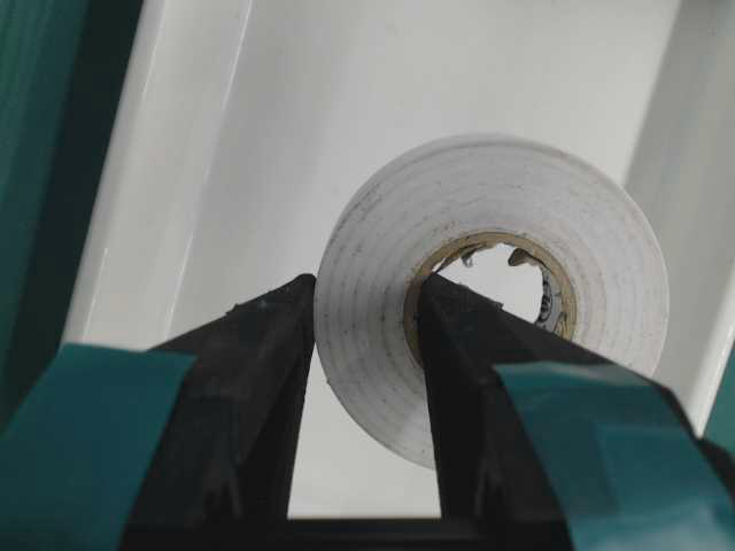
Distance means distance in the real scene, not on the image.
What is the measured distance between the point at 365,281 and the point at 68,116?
19.0cm

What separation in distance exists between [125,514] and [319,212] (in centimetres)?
22.0

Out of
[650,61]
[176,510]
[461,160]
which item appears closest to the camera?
[176,510]

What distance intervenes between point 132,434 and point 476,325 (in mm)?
61

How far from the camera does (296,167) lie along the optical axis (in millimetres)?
284

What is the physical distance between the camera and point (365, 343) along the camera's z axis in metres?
0.149

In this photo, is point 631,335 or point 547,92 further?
point 547,92

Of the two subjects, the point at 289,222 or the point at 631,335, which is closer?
the point at 631,335

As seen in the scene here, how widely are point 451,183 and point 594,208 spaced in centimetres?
2.8

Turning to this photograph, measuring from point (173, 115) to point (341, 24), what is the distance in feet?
0.237

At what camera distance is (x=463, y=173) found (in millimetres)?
140

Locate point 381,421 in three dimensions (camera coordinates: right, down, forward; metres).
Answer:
(0.005, 0.032, 0.152)

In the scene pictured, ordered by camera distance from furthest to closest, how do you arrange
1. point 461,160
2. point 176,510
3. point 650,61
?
point 650,61 → point 461,160 → point 176,510

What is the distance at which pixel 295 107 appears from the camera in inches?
11.09

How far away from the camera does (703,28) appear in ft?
0.903

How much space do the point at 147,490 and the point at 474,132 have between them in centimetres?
23.2

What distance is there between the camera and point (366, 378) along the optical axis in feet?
0.493

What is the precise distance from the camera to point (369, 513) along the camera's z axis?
29.9 centimetres

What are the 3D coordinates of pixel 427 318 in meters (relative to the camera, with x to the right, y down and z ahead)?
(0.013, 0.009, 0.137)

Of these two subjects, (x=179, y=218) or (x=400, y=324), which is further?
(x=179, y=218)

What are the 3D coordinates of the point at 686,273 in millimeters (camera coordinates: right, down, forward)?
(120, 1, 265)

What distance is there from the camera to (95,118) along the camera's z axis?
0.284m

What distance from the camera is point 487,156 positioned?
0.456 ft
